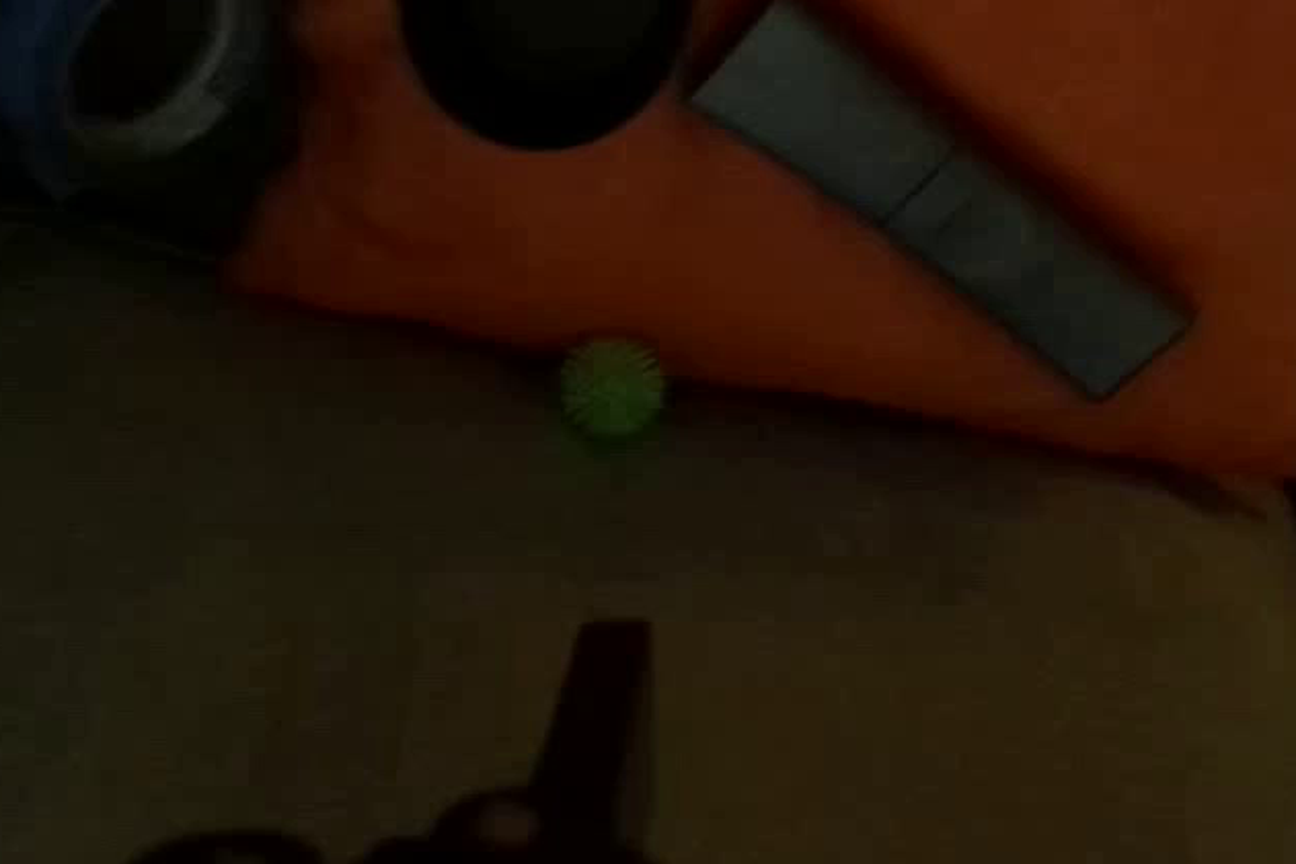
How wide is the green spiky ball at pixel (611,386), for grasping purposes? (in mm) 40mm
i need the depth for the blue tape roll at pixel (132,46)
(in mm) 549mm
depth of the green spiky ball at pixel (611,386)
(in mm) 545mm
